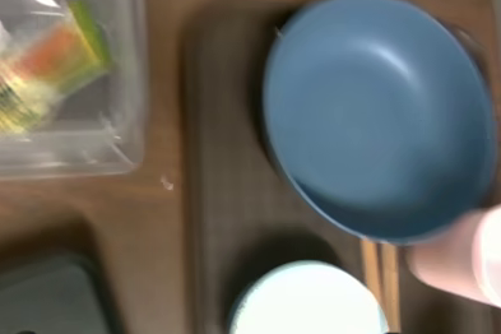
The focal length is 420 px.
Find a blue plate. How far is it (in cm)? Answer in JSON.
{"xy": [377, 106], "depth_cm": 37.4}
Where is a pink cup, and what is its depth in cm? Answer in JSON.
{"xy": [491, 260], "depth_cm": 29.4}
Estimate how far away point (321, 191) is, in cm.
34.8
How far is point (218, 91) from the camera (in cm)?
34.3
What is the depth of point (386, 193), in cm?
35.9
